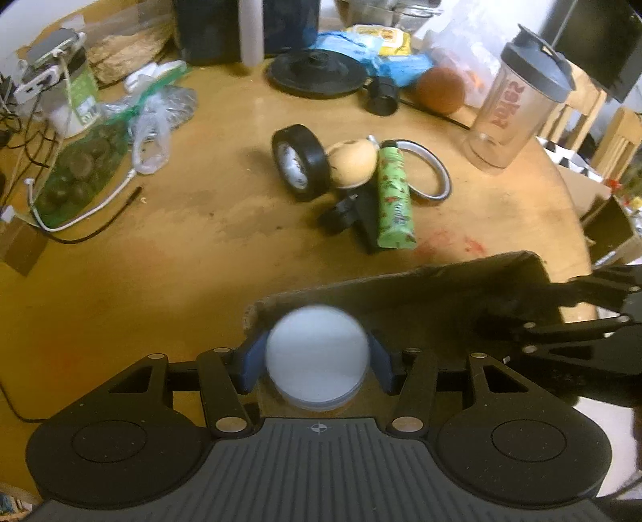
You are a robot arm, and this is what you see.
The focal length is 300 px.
When you look at this photo, can you tell me which of the two, the surface at (116, 191) or the surface at (345, 352), is positioned farther away from the camera that took it?
1: the surface at (116, 191)
2: the surface at (345, 352)
1
When you look at this photo, can you tell me which of the two, the surface at (509, 87) or the surface at (477, 147), is positioned farther away from the camera that took it?
1: the surface at (509, 87)
2: the surface at (477, 147)
2
When you look at this photo, can you tell me which of the two, the surface at (530, 149) or the surface at (265, 162), is positioned farther away from the camera that took it?
1: the surface at (265, 162)
2: the surface at (530, 149)
2
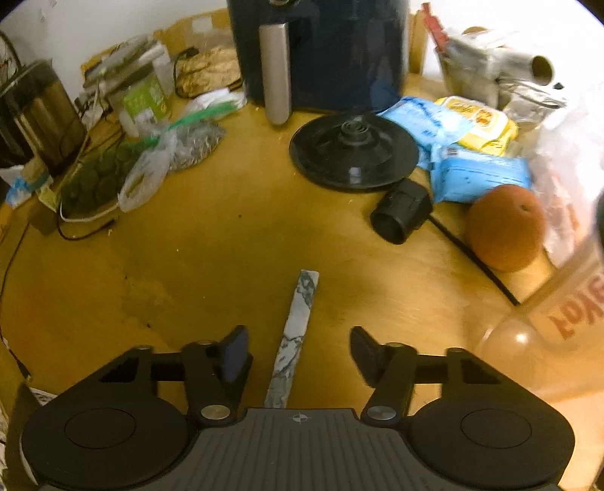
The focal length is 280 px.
When you look at this photo, can you tell me which of the two, the surface at (110, 287) or the surface at (347, 394), is positioned farther away from the camera that took it?
1: the surface at (110, 287)
2: the surface at (347, 394)
1
When you look at this photo, can you tell me which of the two, the surface at (402, 223) or the surface at (446, 108), is positioned farther away from the camera that took it?
1: the surface at (446, 108)
2: the surface at (402, 223)
1
